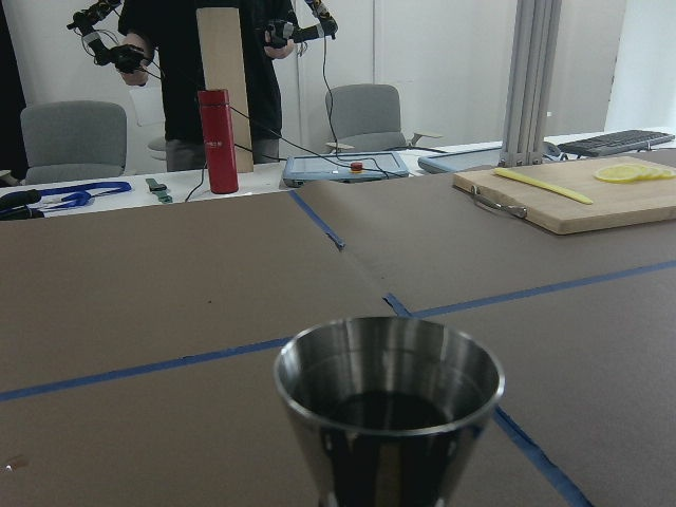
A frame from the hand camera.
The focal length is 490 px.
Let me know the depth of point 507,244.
The camera is 52 cm from point 507,244.

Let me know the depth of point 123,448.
The camera is 27 cm from point 123,448.

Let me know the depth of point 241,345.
The camera is 36 cm from point 241,345.

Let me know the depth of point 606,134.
The camera is 158 cm from point 606,134.

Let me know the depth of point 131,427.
The camera is 28 cm from point 131,427.

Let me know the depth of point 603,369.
The camera is 32 cm from point 603,369.

